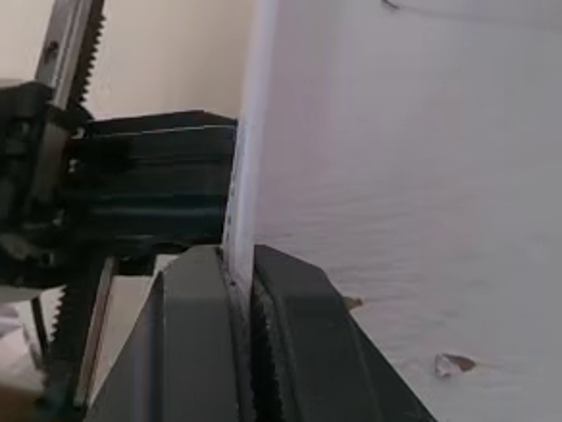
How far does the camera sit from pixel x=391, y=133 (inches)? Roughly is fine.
5 in
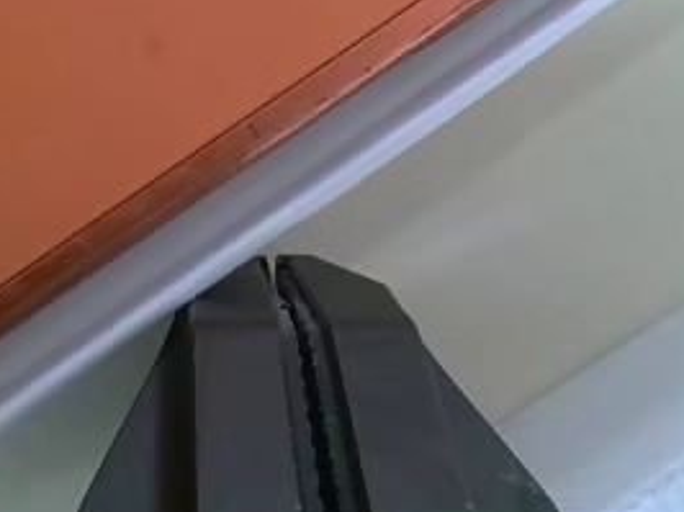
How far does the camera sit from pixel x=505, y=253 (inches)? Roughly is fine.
4 in
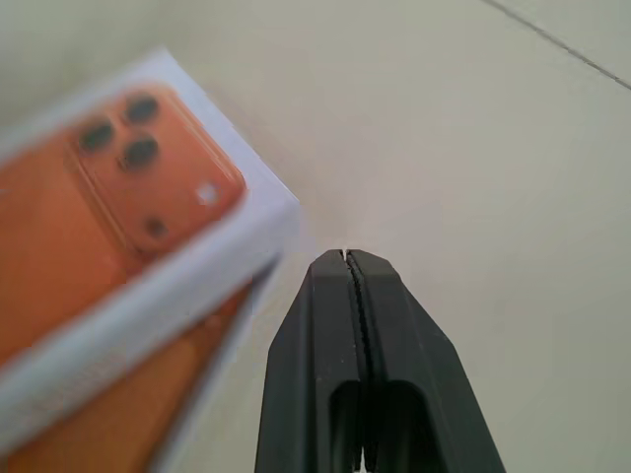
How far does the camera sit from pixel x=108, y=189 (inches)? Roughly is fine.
5 in
